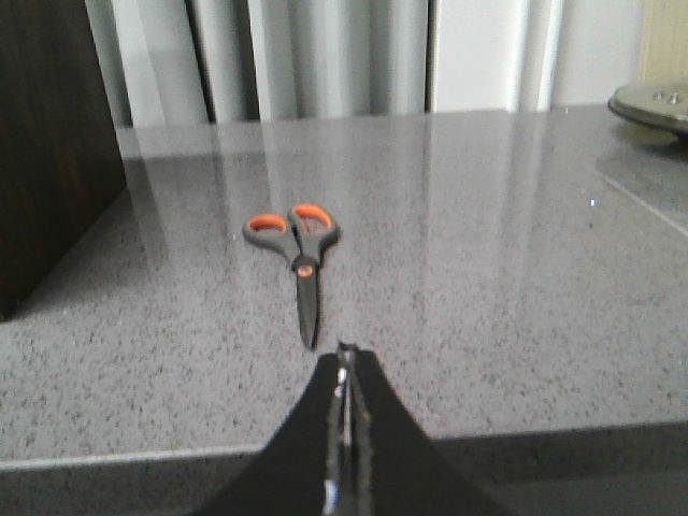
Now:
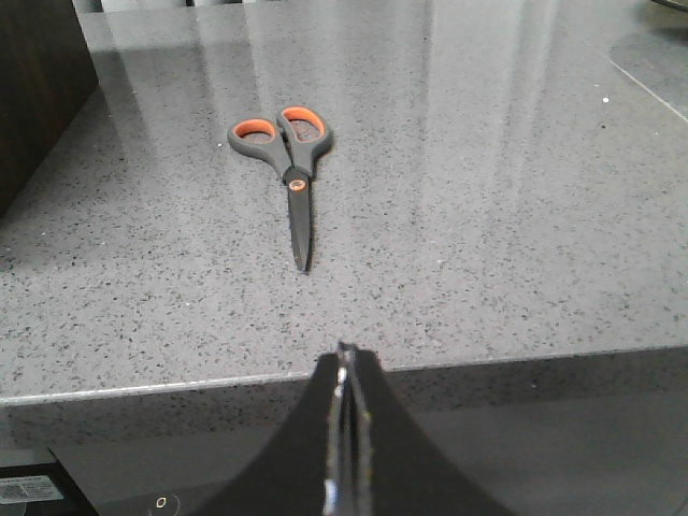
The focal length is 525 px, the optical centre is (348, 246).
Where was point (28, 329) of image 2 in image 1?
[43, 399]
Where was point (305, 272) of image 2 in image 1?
[311, 349]
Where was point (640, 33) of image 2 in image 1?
[621, 148]
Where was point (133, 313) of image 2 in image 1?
[145, 385]
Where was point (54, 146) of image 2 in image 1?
[81, 237]
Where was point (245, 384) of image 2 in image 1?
[250, 453]
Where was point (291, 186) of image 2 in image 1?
[300, 272]
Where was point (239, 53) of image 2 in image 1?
[255, 162]
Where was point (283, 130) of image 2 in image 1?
[293, 224]
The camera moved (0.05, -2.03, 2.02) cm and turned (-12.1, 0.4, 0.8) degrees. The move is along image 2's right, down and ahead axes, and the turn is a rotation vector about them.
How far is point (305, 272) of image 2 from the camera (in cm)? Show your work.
Match in image 1: (311, 349)
Lens distortion: small
Without the rotation = (311, 349) rotated by (12.1, -0.4, -0.8) degrees = (309, 237)
Parallax in y = 237 - 272 = -35 px
Pixels from centre = 237 - 246 = -9 px
Depth = (focal length * move down - pixels from centre * move ahead) / parallax = (525 * (-2.03) - (-9) * 2.02) / (-35) = (-1065.75 - (-18.18)) / (-35) = -1047.57 / (-35) = 29.9 cm
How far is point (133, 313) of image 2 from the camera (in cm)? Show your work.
Match in image 1: (145, 385)
Lens distortion: small
Without the rotation = (145, 385) rotated by (12.1, -0.4, -0.8) degrees = (149, 274)
Parallax in y = 274 - 313 = -39 px
Pixels from centre = 274 - 246 = 28 px
Depth = (focal length * move down - pixels from centre * move ahead) / parallax = (525 * (-2.03) - 28 * 2.02) / (-39) = (-1065.75 - 56.56) / (-39) = -1122.31 / (-39) = 28.8 cm
